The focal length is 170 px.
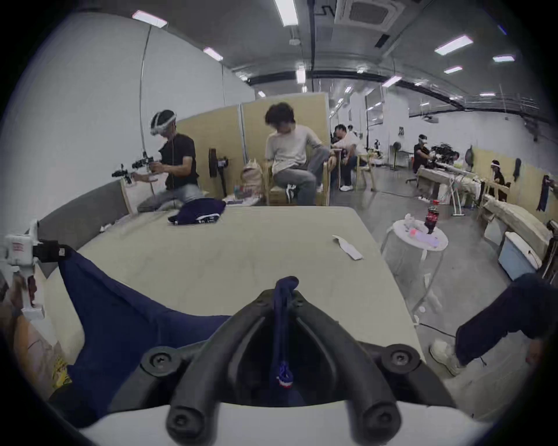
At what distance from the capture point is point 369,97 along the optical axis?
5022 mm

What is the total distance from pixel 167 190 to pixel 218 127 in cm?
100.7

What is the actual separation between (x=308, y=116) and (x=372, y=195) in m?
1.88

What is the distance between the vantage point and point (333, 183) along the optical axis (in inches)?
119.17

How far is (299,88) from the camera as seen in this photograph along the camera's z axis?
505.2 cm

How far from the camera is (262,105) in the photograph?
5.126 ft

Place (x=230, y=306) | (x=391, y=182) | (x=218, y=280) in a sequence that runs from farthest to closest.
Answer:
(x=391, y=182), (x=218, y=280), (x=230, y=306)

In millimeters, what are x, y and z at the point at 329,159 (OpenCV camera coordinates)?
(437, -552, 1325)

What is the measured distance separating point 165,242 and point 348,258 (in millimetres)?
796

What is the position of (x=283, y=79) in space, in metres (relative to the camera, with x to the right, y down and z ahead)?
(0.185, -5.543, 4.806)

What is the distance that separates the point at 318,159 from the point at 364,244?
36.93 inches

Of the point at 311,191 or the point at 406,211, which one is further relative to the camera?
the point at 406,211

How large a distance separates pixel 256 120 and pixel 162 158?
3.629ft

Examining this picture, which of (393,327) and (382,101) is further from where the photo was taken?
(382,101)

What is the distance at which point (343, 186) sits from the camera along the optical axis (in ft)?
9.46

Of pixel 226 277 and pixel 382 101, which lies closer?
pixel 226 277

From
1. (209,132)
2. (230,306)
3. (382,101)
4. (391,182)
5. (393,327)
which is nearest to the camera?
(393,327)

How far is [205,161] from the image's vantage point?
188.3 centimetres

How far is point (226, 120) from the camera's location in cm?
168.9

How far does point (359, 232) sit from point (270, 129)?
157.3 cm

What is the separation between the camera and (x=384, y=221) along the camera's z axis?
172.1 centimetres

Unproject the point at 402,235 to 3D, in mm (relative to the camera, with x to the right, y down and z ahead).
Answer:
(564, 55, 620)

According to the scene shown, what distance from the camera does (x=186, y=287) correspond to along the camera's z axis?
41.9cm
